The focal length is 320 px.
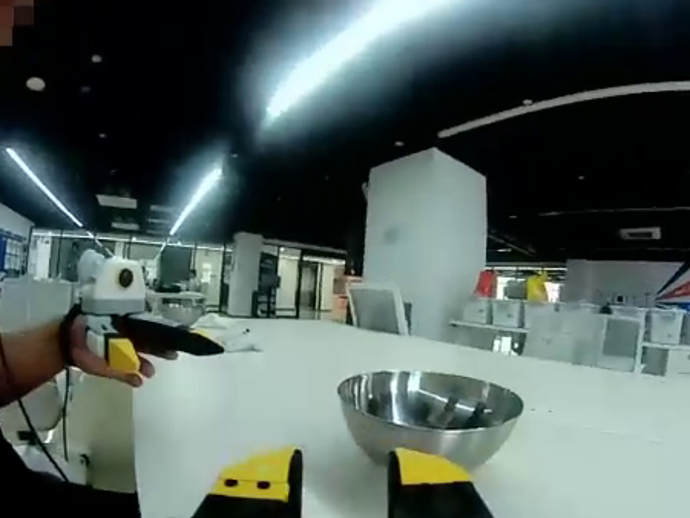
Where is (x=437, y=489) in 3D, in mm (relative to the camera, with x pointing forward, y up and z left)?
(72, -65, -27)

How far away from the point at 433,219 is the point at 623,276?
18.701 feet

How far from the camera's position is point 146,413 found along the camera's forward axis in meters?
0.358

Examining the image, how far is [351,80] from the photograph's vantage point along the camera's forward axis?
103.72 inches

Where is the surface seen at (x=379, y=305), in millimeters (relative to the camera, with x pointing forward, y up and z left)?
(1693, -246, -183)

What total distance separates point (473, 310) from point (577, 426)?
8.403ft

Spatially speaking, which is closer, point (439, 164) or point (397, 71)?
point (397, 71)

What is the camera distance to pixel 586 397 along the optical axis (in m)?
0.505

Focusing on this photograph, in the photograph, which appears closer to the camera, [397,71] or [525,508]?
[525,508]

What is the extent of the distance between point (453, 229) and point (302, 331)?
96.66 inches

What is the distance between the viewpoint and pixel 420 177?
3.461 m

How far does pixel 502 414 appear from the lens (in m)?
0.294

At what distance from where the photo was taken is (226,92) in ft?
9.063

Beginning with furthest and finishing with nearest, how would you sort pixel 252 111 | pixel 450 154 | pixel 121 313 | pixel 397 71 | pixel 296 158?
pixel 296 158
pixel 450 154
pixel 252 111
pixel 397 71
pixel 121 313

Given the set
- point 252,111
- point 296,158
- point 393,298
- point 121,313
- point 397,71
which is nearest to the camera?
point 121,313

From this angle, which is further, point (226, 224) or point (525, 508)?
point (226, 224)

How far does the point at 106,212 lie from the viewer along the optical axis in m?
5.698

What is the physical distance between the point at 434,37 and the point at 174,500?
2.743 meters

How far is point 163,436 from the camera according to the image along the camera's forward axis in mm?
304

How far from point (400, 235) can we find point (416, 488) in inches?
140.66

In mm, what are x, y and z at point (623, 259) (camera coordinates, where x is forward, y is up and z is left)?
(5302, 222, -6252)

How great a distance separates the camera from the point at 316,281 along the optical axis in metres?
6.203

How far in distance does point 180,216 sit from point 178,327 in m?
6.497
